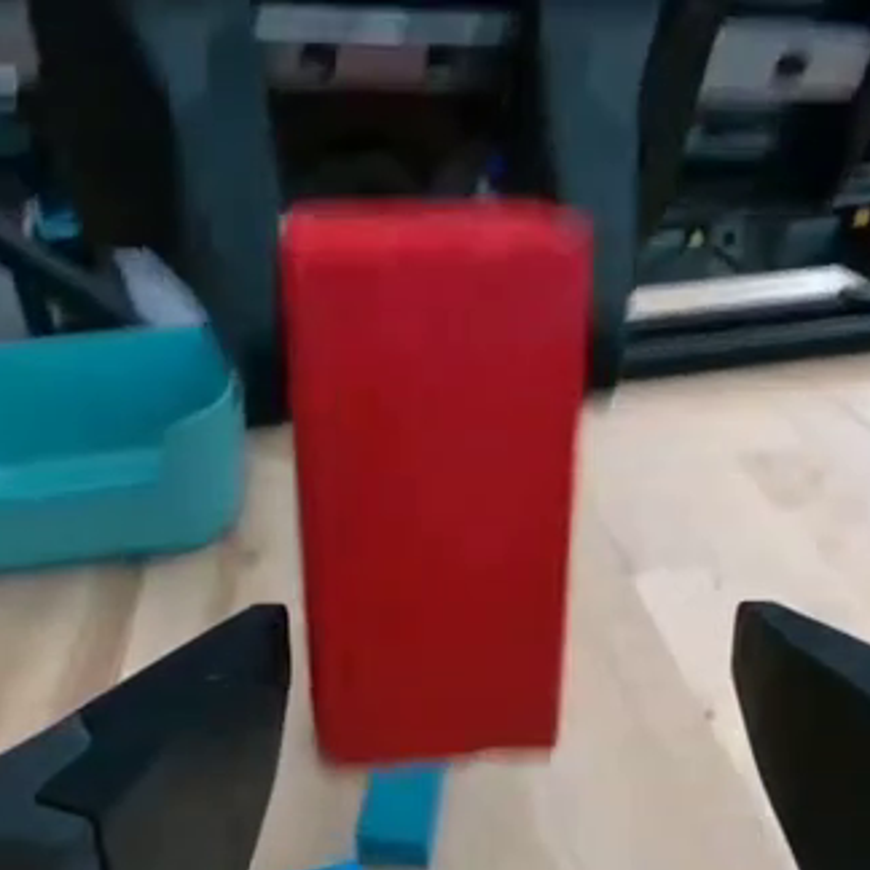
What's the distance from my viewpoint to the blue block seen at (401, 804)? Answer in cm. 29.5 centimetres from the camera.
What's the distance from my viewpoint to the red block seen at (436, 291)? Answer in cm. 8.4 centimetres from the camera.
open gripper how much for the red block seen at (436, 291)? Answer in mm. Roughly 28 millimetres.
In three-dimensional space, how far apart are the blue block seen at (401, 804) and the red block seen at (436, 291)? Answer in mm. roughly 246 millimetres
